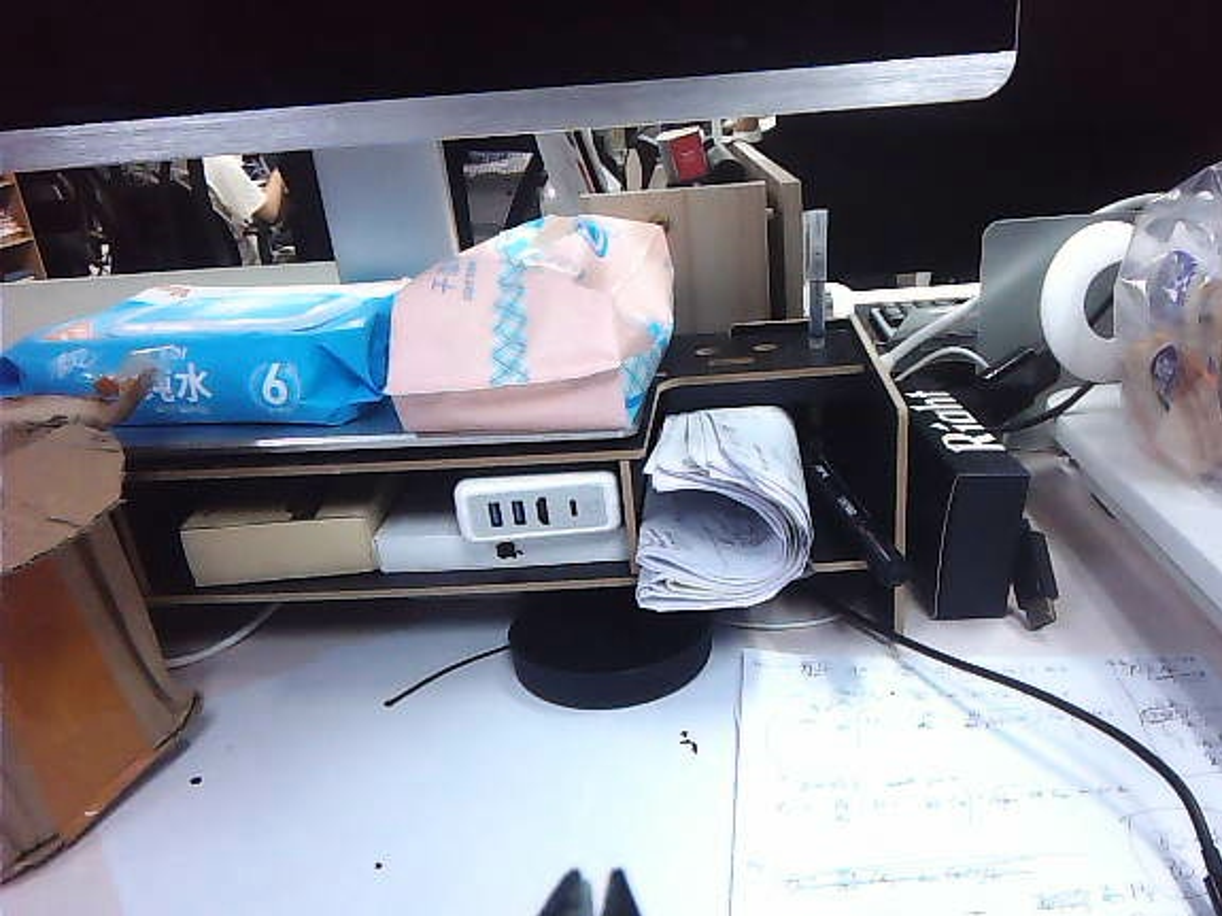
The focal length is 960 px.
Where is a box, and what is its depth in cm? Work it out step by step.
Position in the image: (309, 530)
Endpoints: (181, 539), (378, 523)
Span in pixels = √((378 - 181)² + (539 - 523)²) = 198 px
Real span ≈ 9.4 cm
Depth = focal length × real span / span in pixels = 960 × 9.4 / 198 = 45.6 cm
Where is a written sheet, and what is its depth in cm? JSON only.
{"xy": [951, 851], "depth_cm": 34.8}
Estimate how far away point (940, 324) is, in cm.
67.9
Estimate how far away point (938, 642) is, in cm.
47.5
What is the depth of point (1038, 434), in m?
0.666
